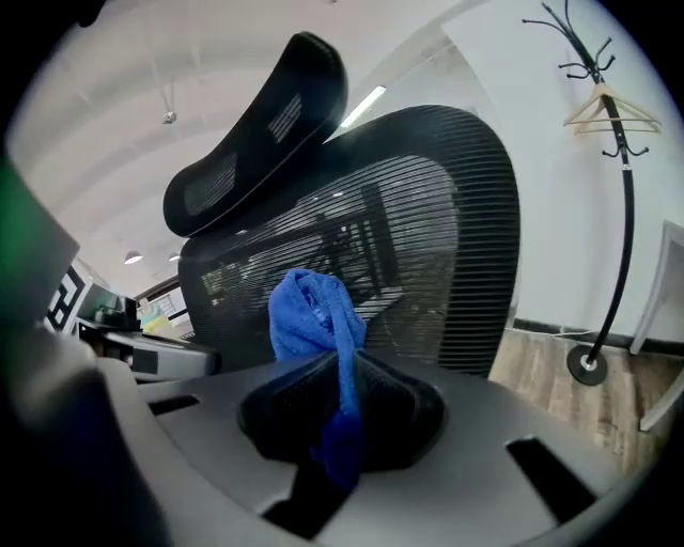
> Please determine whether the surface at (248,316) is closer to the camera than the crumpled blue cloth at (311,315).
No
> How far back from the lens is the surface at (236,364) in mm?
About 225 mm from the camera.
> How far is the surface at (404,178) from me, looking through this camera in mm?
Close to 110 mm.
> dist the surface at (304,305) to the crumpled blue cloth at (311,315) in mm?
Just about 9 mm.
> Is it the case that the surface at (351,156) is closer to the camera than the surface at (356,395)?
No
